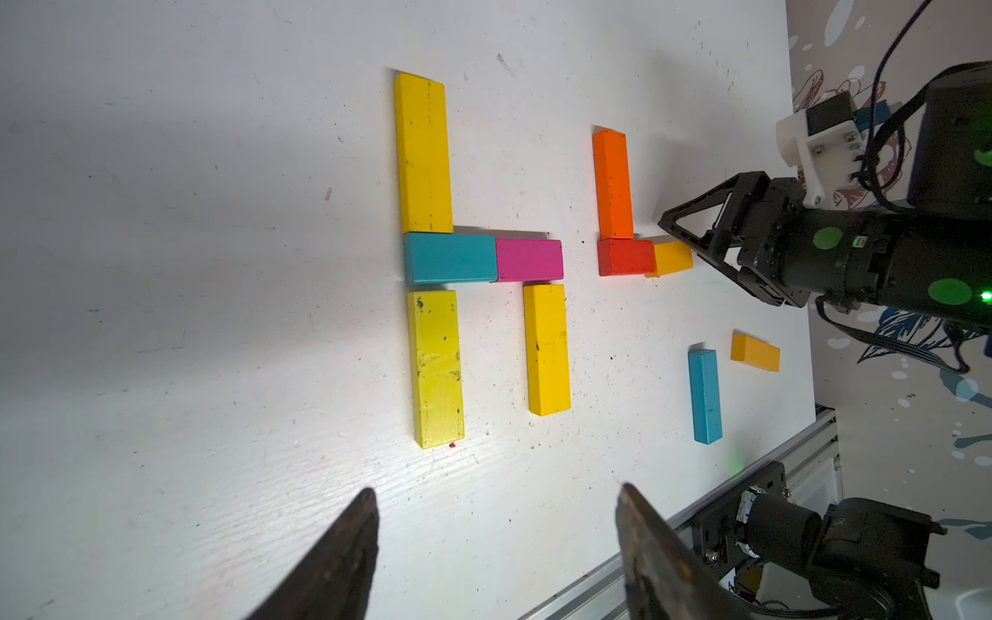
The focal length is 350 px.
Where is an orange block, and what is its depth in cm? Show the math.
Position in the image: (607, 140)
Edges: (608, 130), (617, 238)
Size in pixels = sqrt((617 - 608)^2 + (238 - 130)^2) = 108 px
Physical size ≈ 8.8 cm
Distance = focal length * physical size / size in pixels = 350 * 8.8 / 108 = 28.5 cm
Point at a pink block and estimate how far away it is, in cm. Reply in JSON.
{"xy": [528, 259], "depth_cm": 24.9}
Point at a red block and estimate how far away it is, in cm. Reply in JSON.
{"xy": [625, 257], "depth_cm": 30.2}
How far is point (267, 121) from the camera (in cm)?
18.3
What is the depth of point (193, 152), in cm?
16.7
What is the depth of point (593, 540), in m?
0.291
